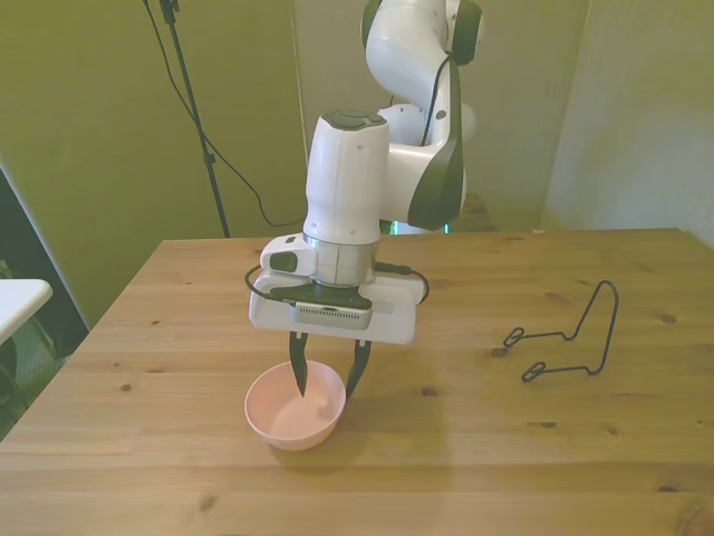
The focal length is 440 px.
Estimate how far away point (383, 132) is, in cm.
45.0
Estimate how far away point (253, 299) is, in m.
0.515
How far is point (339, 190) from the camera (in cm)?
44.3
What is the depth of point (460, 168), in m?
0.512
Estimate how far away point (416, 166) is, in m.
0.508
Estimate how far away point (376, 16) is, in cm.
62.6
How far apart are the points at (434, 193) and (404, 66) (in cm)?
21.4
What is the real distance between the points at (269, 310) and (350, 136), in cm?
22.4
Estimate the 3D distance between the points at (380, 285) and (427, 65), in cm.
30.6
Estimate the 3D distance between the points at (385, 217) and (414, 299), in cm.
11.1
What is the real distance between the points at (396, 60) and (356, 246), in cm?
29.7
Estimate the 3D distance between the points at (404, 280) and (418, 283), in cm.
1.7
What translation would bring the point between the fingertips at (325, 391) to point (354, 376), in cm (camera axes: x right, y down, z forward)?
3.8, -2.5, -2.4
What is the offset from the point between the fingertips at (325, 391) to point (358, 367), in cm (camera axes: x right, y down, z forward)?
4.4, -3.7, -2.8
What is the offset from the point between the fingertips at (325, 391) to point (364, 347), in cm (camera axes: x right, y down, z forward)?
5.0, -6.4, -3.9
